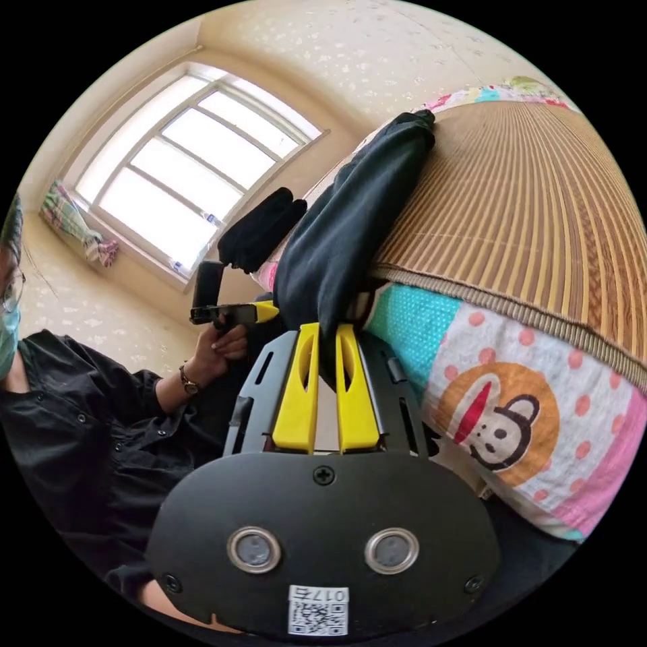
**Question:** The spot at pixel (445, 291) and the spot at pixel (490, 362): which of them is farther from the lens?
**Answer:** The spot at pixel (445, 291), it's more distant.

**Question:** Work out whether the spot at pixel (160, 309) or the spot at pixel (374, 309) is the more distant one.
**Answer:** The spot at pixel (160, 309) is further away.

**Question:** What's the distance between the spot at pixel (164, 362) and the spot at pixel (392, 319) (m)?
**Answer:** The distance is about 1.240 m.

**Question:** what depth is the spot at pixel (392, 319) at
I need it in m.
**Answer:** Around 0.139 m.

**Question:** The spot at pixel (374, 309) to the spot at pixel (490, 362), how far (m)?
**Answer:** I'd say 0.098 m.

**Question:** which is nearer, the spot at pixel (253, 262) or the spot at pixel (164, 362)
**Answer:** The spot at pixel (253, 262) sits closer.

